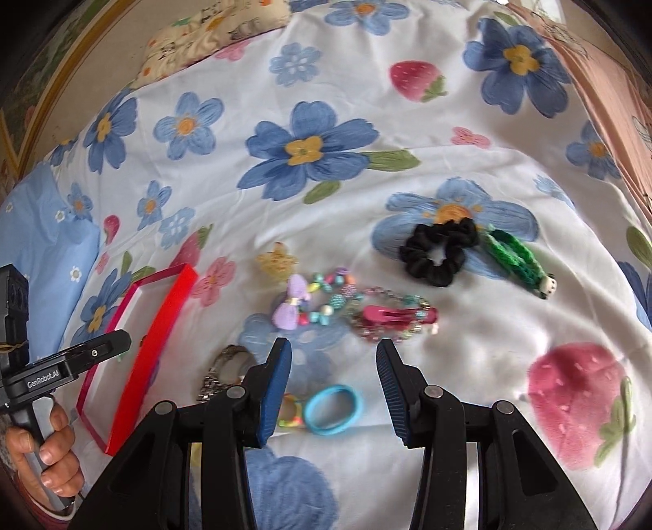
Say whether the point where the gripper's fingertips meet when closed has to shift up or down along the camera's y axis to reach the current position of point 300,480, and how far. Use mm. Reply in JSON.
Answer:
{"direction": "down", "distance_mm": 96}

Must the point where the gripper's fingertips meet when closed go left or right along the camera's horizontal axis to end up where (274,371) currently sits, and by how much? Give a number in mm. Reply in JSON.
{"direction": "left", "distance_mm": 23}

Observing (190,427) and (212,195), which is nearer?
(190,427)

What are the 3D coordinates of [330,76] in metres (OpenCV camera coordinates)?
(-0.001, -0.412, 0.388)

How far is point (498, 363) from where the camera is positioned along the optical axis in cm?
14.1

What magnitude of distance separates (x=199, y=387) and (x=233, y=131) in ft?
1.63

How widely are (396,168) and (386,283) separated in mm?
215

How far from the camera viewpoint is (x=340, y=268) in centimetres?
24.1

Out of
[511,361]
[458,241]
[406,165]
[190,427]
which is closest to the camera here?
[190,427]

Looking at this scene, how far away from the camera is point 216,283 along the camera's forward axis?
0.992ft

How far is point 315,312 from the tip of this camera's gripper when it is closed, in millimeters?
91

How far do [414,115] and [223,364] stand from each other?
1.684ft

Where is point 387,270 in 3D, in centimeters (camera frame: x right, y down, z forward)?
(5.1, -0.7, 22.1)

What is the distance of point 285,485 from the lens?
124 mm

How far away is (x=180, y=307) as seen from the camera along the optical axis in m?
0.29

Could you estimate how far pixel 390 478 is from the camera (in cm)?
11.5

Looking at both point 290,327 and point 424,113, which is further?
point 424,113

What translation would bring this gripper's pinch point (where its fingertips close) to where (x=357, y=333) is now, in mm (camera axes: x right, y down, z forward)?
(20, 7, 69)

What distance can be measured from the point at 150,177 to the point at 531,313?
0.77m

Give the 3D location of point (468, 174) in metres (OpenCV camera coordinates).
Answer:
(0.189, -0.144, 0.287)

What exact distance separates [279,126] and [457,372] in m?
0.52

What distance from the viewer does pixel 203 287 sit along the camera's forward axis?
0.31m

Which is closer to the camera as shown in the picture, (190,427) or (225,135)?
(190,427)

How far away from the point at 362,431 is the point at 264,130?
0.54 meters

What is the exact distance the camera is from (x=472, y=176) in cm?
28.3

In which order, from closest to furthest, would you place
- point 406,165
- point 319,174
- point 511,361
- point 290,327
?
point 511,361 < point 290,327 < point 406,165 < point 319,174

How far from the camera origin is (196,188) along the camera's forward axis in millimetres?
493
